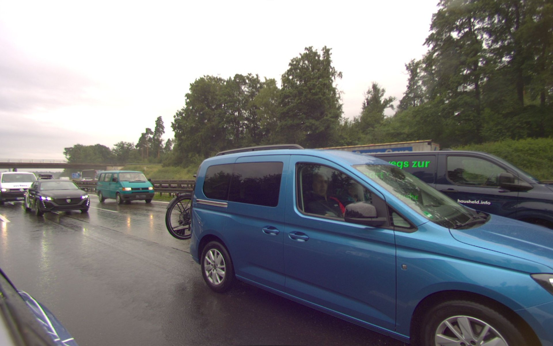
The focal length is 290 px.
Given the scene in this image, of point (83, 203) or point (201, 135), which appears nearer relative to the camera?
point (83, 203)

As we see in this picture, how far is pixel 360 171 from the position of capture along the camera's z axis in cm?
267

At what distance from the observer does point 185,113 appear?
78323 millimetres

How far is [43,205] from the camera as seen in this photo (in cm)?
1139

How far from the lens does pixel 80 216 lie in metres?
11.8

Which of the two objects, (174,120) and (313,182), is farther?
(174,120)

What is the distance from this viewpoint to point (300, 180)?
330 centimetres

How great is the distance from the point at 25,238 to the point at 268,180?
759cm

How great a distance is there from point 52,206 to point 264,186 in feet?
39.8

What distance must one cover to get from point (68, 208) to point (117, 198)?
419 cm

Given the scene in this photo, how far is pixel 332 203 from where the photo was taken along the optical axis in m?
3.81

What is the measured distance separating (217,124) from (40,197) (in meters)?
58.1

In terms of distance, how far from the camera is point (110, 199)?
659 inches

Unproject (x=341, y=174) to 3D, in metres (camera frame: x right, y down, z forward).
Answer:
(0.62, 0.02, 2.58)

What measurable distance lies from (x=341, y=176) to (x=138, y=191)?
16330 mm

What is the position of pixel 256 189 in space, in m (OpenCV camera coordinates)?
(-0.17, 0.19, 3.22)

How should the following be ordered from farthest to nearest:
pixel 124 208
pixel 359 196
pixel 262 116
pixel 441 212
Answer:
pixel 262 116, pixel 124 208, pixel 441 212, pixel 359 196

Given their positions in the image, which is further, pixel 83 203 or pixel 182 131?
pixel 182 131

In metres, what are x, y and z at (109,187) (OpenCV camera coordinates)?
(-9.41, 0.90, 16.66)

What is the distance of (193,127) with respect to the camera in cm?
7268

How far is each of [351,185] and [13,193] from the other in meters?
21.0

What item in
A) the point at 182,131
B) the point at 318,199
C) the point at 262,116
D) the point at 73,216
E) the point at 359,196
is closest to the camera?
the point at 359,196

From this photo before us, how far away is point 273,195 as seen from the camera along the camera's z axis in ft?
10.3
